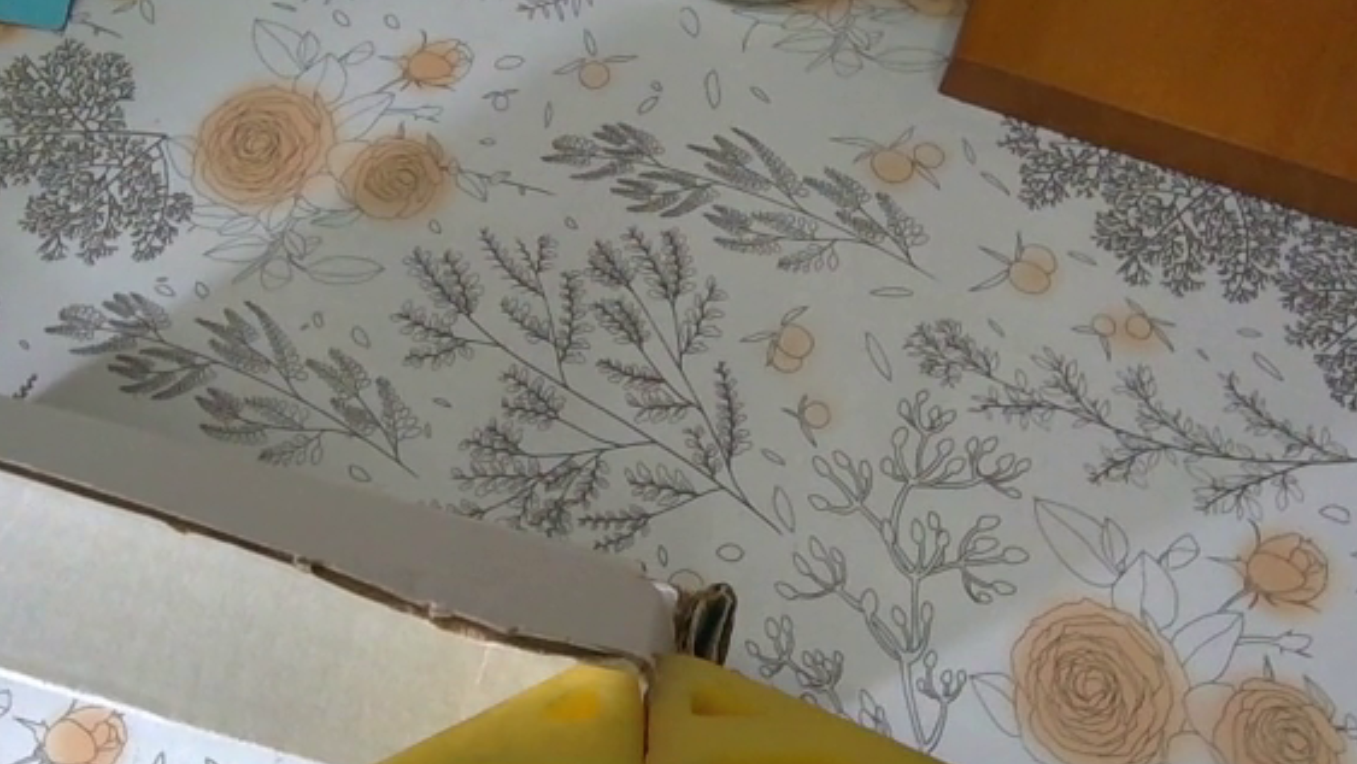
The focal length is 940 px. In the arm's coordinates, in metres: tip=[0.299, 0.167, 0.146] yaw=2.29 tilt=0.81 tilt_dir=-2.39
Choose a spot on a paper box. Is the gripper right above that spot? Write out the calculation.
Paper box: at (283, 610)
Going straight down, the gripper lands at: (656, 717)
Offset right in the image ≈ -0.037 m
Offset up in the image ≈ 0.010 m
Image right, in the arm's axes = (cos(yaw), sin(yaw)) = (cos(2.29), sin(2.29)) = (-0.659, 0.752)
Image up, in the arm's axes = (-sin(yaw), cos(yaw)) = (-0.752, -0.659)
Move = offset right · image right + offset up · image up = -0.037 · (-0.659, 0.752) + 0.010 · (-0.752, -0.659) = (0.017, -0.034) m
New position = tip + move = (0.299, 0.167) + (0.017, -0.034) = (0.316, 0.133) m
Distance to move = √(0.017² + (-0.034)²) = 0.038 m
Lined up (within 0.02 m)? 0.038 ≥ 0.02, so no
